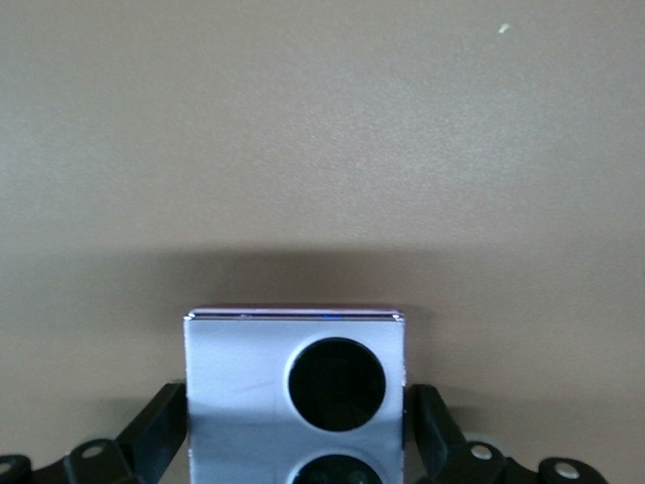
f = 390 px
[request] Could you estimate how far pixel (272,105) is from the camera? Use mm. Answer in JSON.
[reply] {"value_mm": 134}
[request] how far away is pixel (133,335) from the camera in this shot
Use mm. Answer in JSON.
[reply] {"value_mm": 143}
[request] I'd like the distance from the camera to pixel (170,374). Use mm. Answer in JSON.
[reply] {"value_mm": 144}
